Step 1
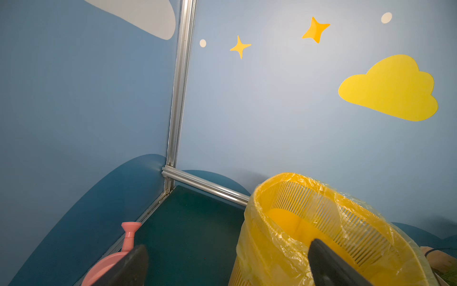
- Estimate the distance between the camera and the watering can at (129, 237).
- about 358 mm
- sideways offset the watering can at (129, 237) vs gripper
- 211 mm left
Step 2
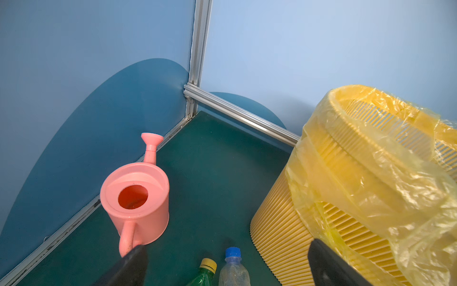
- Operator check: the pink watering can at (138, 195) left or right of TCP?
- left
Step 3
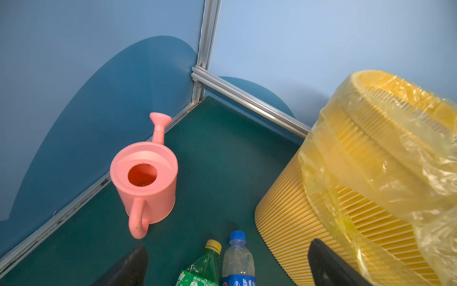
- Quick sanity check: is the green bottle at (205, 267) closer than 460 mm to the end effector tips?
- yep
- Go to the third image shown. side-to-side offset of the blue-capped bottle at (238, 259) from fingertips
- 25 mm right
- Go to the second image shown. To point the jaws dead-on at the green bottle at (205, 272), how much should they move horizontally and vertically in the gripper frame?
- 31 mm left, then 205 mm down
